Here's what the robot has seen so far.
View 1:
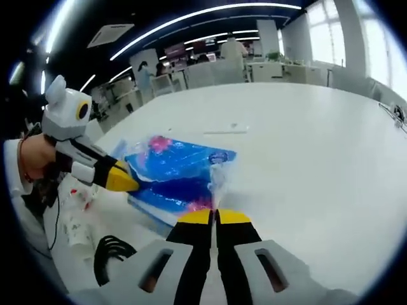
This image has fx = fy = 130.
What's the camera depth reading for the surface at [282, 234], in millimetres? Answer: 124
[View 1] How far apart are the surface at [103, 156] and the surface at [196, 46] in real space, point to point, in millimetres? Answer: 3454
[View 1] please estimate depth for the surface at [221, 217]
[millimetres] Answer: 90
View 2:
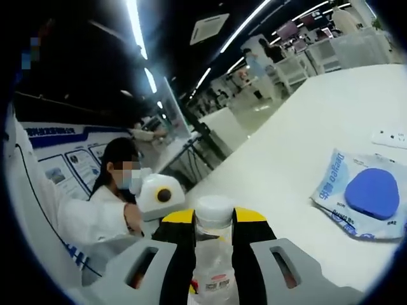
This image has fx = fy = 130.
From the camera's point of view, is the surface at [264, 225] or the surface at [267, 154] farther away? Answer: surface at [267, 154]
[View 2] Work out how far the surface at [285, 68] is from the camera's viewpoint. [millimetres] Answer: 1943
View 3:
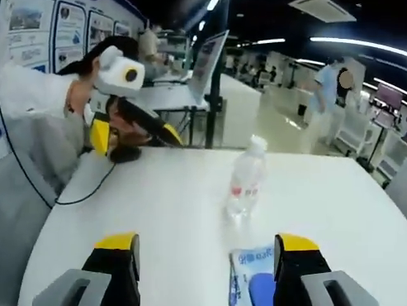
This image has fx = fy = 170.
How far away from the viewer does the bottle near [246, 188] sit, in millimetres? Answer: 296
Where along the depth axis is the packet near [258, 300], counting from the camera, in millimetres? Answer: 186
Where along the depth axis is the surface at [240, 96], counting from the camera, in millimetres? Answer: 1827
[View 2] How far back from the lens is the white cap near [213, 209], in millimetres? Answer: 105
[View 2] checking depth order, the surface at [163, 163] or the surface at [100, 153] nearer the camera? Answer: surface at [163, 163]
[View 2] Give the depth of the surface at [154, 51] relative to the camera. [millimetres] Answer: 2339
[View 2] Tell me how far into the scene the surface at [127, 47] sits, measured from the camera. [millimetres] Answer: 1537
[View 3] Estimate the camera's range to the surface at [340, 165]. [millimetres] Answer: 607
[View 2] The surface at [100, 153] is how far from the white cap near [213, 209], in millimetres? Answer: 3164
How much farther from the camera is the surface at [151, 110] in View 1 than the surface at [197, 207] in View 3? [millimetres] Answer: 322
